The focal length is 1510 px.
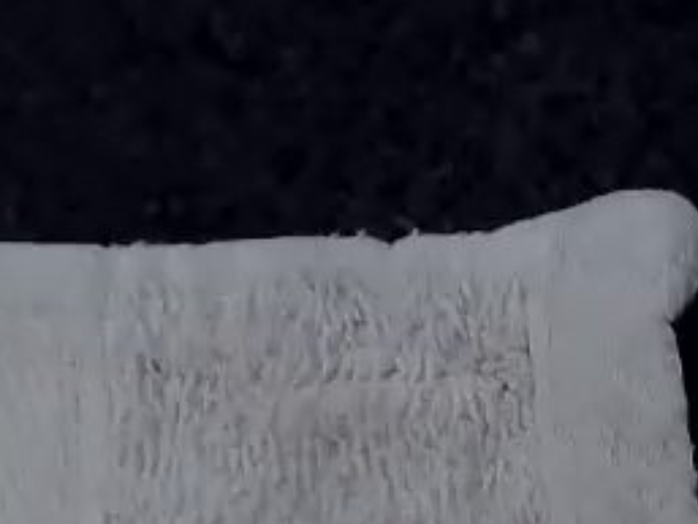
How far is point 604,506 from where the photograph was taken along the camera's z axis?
0.129 m

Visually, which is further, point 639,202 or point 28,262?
point 28,262

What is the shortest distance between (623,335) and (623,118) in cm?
2.3

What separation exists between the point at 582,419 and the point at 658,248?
17 mm

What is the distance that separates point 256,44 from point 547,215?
0.040 m

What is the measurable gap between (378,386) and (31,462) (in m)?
0.041

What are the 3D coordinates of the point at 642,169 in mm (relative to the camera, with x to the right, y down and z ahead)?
(28, -9, 140)

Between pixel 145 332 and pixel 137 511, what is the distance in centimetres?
1.9

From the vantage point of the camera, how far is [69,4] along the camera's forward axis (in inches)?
6.81

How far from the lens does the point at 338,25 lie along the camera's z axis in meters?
0.157

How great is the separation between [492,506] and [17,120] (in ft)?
0.244

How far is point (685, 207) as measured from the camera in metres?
0.134

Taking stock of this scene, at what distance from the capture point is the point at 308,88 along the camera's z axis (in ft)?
0.515

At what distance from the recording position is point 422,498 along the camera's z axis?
0.138m

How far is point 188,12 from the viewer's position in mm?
166

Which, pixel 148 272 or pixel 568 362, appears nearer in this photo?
pixel 568 362

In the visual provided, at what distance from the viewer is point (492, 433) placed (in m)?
0.137

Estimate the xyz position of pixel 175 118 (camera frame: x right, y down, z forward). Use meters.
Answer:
(-0.019, -0.016, 0.163)

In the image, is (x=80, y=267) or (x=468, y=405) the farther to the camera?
(x=80, y=267)

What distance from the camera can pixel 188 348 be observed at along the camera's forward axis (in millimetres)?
151

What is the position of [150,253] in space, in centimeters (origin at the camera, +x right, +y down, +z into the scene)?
(-2.1, -0.1, 15.6)
